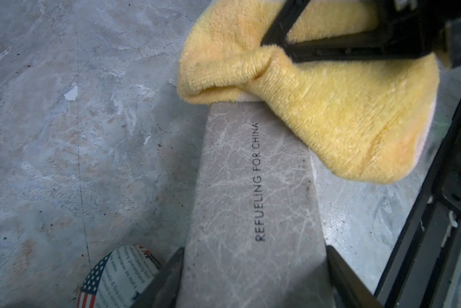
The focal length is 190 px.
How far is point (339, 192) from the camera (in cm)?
21.6
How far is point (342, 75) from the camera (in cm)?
10.2
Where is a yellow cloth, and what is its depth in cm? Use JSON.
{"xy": [356, 109], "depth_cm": 10.2}
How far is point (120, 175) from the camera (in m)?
0.204
